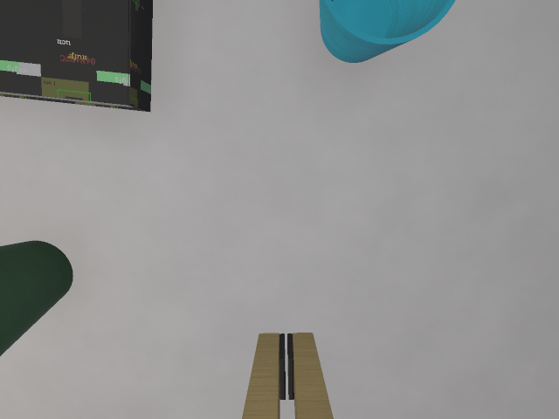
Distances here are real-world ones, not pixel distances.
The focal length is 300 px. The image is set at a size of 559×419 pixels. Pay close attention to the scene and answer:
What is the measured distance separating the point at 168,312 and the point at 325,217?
164 mm

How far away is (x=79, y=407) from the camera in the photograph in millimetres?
288

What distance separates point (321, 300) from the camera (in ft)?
0.879

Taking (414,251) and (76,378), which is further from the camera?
(76,378)

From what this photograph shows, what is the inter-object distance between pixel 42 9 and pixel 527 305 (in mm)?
440

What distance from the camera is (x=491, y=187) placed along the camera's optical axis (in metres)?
0.249

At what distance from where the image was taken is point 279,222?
0.834 feet

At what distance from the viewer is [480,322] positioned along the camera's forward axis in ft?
0.892

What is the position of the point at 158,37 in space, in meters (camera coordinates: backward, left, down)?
(-0.227, 0.092, -0.130)

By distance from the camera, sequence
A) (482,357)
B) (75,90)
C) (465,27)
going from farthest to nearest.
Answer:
(482,357) > (465,27) > (75,90)

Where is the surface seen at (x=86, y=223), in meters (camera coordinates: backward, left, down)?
(-0.254, 0.164, 0.011)

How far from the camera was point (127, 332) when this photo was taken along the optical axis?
0.897 feet

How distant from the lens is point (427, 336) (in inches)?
10.81

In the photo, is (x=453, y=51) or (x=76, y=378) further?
(x=76, y=378)

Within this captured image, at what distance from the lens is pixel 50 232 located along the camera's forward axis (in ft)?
0.839

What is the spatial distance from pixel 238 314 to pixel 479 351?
22.6cm

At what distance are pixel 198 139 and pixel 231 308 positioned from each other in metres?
0.150

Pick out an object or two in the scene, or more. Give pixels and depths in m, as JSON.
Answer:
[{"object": "cup", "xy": [376, 24], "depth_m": 0.222}]
